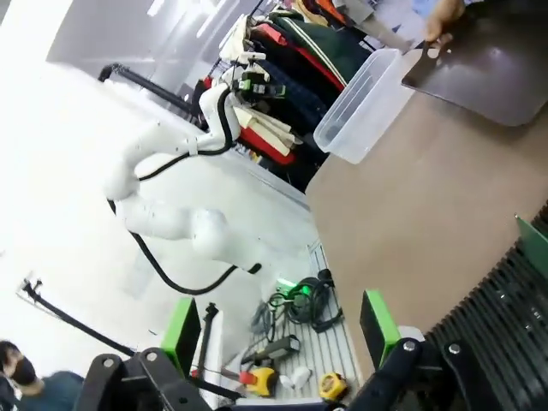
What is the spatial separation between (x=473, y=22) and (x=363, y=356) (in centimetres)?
69.8

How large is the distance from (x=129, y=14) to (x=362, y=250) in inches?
115.78

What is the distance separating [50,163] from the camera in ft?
6.075

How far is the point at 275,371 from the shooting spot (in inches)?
32.64

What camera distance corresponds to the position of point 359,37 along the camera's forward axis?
315.2 cm

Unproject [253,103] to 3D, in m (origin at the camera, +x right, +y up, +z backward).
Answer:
(-0.059, 0.314, -0.841)

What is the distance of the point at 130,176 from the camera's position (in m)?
0.851

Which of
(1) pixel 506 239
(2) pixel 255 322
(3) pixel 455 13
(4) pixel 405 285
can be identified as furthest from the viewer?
(2) pixel 255 322

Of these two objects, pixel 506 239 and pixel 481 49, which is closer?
pixel 506 239

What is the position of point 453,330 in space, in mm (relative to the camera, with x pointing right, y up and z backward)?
(202, -132, -292)

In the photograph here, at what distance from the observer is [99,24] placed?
1876 mm

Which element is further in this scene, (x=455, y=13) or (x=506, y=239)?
(x=455, y=13)

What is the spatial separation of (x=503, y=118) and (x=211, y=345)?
3.899 ft

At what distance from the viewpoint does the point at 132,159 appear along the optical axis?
84.6cm

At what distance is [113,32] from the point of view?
7.183 feet

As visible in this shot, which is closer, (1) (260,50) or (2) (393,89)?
(2) (393,89)

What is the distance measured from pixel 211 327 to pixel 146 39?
3.291m

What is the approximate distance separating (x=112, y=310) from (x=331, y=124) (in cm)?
243.3

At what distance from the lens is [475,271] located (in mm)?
317

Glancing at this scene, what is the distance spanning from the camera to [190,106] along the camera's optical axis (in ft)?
6.867

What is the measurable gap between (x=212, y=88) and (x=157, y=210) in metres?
0.401

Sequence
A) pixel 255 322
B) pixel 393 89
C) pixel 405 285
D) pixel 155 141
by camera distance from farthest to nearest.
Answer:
pixel 255 322
pixel 155 141
pixel 393 89
pixel 405 285

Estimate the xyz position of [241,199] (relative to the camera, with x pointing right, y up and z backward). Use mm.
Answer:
(-223, 89, -2037)
